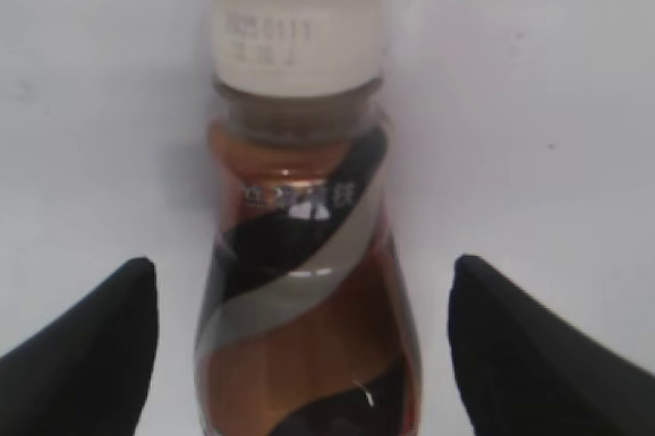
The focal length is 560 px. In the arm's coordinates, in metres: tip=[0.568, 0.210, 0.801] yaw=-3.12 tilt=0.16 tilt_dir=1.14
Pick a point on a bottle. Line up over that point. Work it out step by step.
Bottle: pixel (306, 350)
Where the gripper would land: (304, 296)
Offset right in the picture ≈ 0.002 m
Offset up in the picture ≈ -0.002 m
Picture right, in the arm's axes = (cos(yaw), sin(yaw)) = (cos(-3.12), sin(-3.12)) = (-1.000, -0.022)
Picture up, in the arm's axes = (-sin(yaw), cos(yaw)) = (0.022, -1.000)
Move = offset right × picture right + offset up × picture up = 0.002 × (-1.000, -0.022) + (-0.002) × (0.022, -1.000) = (-0.002, 0.002) m
Goal = tip + move = (0.568, 0.210) + (-0.002, 0.002) = (0.566, 0.212) m
Length of the move = √((-0.002)² + 0.002²) = 0.003 m
Lined up before the move (within 0.02 m)? 0.003 < 0.02, so yes
